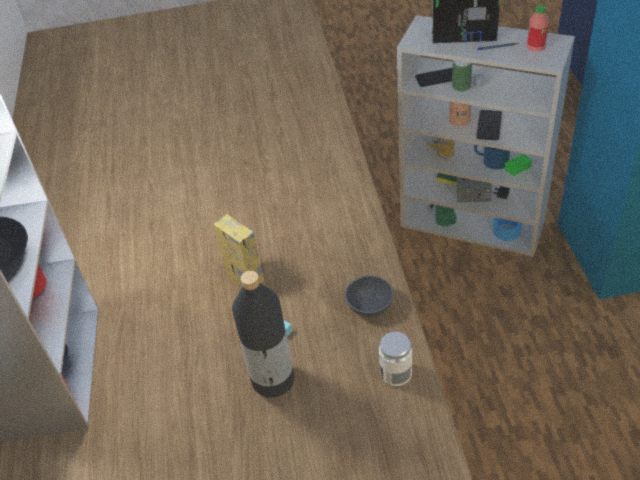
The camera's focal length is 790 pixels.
Input: Along the viewing direction, how far away is the bottle seen at (263, 337)? Round it.
Output: 1.4 m
Input: Along the viewing direction, how far away is the box seen at (237, 249)? Round it.
Output: 1.6 m
Input: Along the viewing direction, how far away is the bowl seen at (369, 296)? Round it.
Output: 1.7 m
Input: Along the viewing direction, how far away is the point at (245, 351)? Round it.
Output: 1.5 m
